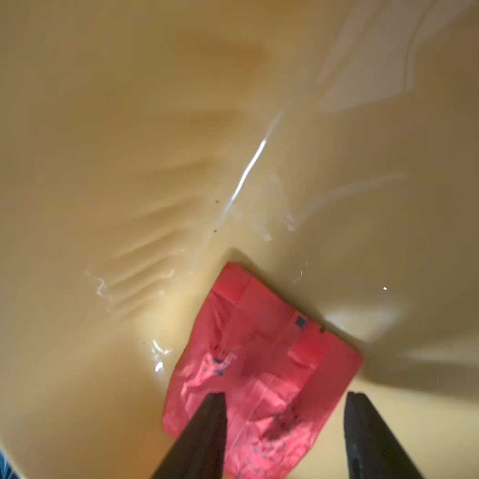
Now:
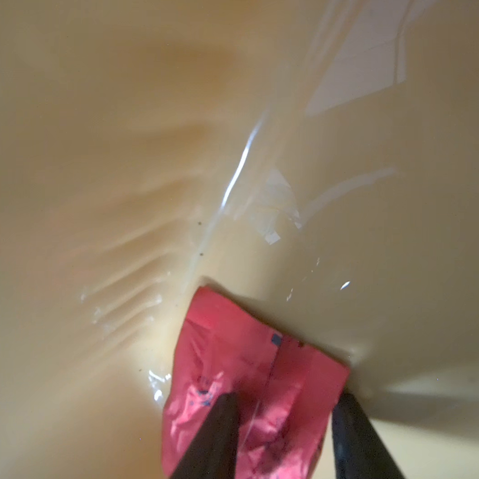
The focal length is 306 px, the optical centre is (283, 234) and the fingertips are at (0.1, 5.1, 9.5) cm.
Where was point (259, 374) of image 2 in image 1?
[276, 352]
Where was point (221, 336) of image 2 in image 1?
[244, 311]
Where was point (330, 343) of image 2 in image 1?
[344, 327]
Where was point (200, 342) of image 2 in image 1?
[222, 314]
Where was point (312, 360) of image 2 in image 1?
[329, 345]
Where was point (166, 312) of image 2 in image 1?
[176, 287]
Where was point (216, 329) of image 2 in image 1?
[239, 304]
